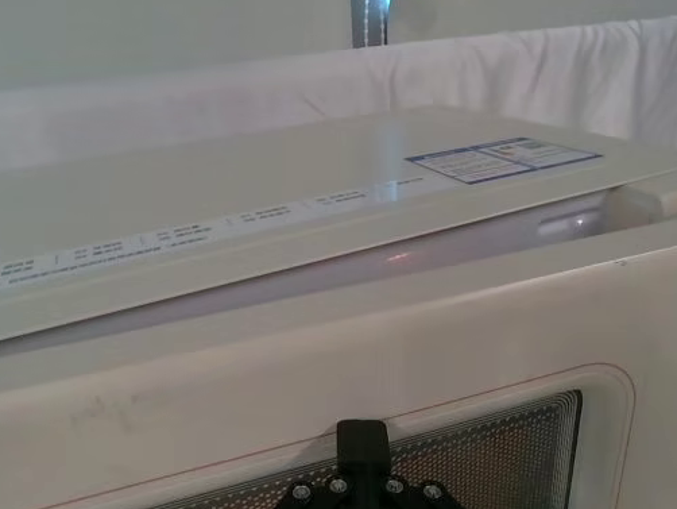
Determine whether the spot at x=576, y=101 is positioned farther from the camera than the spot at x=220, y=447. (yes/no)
Yes.
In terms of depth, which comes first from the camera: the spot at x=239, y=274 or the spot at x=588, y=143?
The spot at x=239, y=274.
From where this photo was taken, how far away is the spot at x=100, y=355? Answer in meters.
~0.162 m.
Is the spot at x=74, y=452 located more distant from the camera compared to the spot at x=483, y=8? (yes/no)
No.
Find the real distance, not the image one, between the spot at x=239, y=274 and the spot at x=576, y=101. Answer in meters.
~0.601 m.
